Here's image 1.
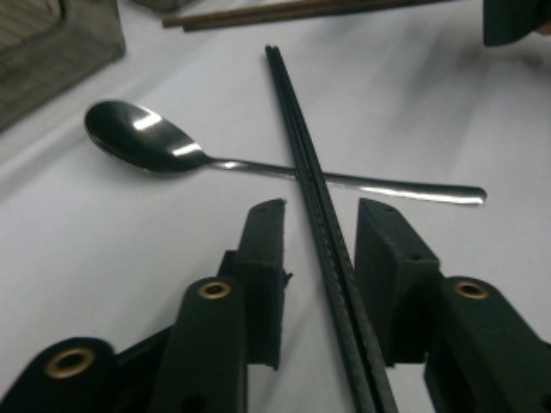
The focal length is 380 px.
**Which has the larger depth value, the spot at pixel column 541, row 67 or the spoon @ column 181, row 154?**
The spot at pixel column 541, row 67

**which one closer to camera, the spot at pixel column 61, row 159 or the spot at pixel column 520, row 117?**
The spot at pixel column 61, row 159

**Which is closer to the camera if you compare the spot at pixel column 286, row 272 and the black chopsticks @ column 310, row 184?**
The spot at pixel column 286, row 272

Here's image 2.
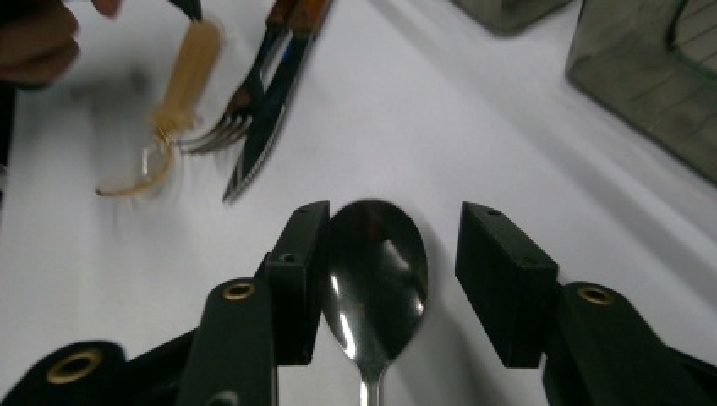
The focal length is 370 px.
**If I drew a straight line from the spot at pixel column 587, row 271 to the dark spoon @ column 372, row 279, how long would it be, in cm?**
6.6 cm

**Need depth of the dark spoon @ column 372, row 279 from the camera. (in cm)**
10.2 cm

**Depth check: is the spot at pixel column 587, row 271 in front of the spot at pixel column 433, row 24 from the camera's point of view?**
Yes

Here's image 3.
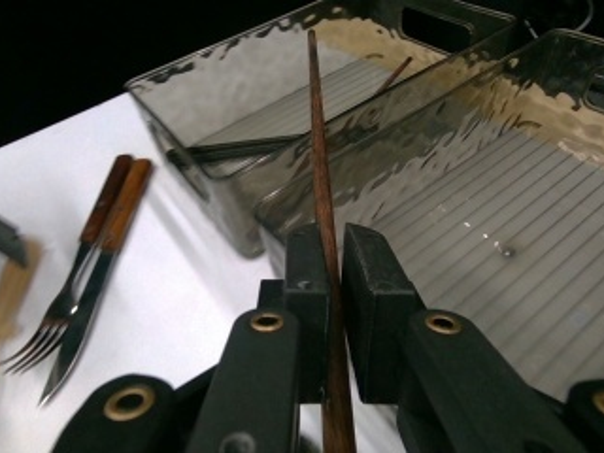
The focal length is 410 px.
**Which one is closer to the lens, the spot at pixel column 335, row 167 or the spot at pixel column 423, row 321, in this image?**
The spot at pixel column 423, row 321

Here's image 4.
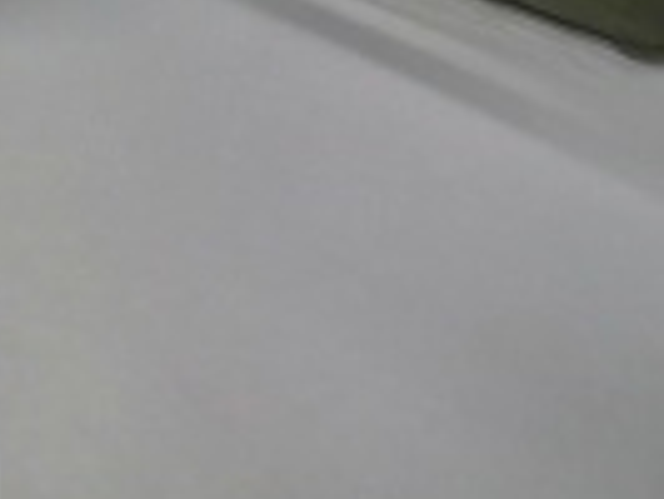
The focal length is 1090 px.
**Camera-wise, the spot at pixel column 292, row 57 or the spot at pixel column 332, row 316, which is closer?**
The spot at pixel column 332, row 316

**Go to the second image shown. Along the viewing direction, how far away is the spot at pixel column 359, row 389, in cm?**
10.6 cm

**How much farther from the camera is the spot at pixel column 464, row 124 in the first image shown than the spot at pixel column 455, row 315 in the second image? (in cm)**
9.8 cm

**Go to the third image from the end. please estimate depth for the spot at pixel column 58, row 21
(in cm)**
18.3 cm

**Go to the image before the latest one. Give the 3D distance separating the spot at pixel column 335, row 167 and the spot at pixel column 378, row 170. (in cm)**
4.1 cm

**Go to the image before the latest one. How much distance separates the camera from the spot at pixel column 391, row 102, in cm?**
26.9 cm

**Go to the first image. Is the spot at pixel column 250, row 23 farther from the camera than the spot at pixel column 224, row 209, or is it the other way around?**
The spot at pixel column 250, row 23

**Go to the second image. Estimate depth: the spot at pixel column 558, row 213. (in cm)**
12.1 cm

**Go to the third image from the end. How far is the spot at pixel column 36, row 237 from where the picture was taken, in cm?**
18.3 cm

